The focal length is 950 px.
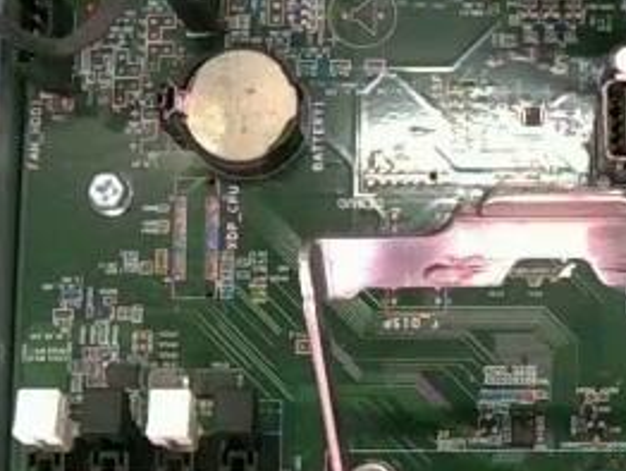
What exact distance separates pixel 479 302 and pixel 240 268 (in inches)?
1.66

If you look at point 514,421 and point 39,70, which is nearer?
point 514,421

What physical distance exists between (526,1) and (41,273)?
0.099 meters

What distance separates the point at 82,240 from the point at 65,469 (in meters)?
0.040

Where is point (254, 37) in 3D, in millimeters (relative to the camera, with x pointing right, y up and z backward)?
(-10, 35, -181)

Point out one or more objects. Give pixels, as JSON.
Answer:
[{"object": "cpu cover", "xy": [553, 237]}]

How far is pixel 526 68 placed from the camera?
6.74 inches

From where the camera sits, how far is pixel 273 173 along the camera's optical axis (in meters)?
0.175

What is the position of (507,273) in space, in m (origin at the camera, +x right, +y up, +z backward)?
(0.034, -0.006, -0.163)

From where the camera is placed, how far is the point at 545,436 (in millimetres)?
156

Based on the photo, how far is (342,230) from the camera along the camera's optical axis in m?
0.170

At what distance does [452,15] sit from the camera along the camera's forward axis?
0.176m

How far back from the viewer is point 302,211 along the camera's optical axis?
0.564 feet

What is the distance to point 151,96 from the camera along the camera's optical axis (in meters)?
0.181

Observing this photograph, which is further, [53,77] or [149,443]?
[53,77]

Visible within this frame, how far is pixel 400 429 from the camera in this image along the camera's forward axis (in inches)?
6.31

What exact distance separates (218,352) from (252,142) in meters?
0.037
